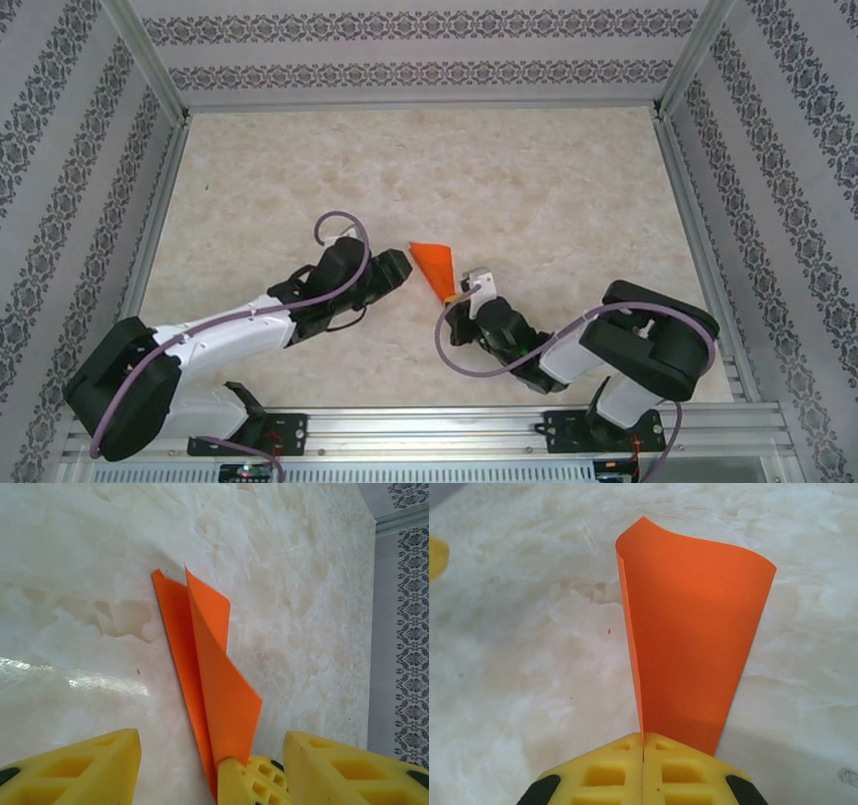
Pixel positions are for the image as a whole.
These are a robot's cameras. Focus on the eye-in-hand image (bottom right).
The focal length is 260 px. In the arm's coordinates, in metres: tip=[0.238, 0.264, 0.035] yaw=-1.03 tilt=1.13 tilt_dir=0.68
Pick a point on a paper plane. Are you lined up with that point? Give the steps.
Paper plane: pixel (690, 637)
Going straight down, the gripper lands at: (662, 765)
Error right in the image ≈ 0.019 m
Error up in the image ≈ 0.064 m
Image right, in the arm's axes = (cos(yaw), sin(yaw)) = (cos(-1.03), sin(-1.03)) = (0.515, -0.857)
Image up, in the arm's axes = (-sin(yaw), cos(yaw)) = (0.857, 0.515)
Move = error right × image right + error up × image up = 0.019 × (0.515, -0.857) + 0.064 × (0.857, 0.515) = (0.065, 0.017) m
New position = tip + move = (0.238, 0.264) + (0.065, 0.017) = (0.303, 0.281) m
Length of the move = √(0.065² + 0.017²) = 0.067 m
Lined up (within 0.02 m)? 0.067 ≥ 0.02, so no
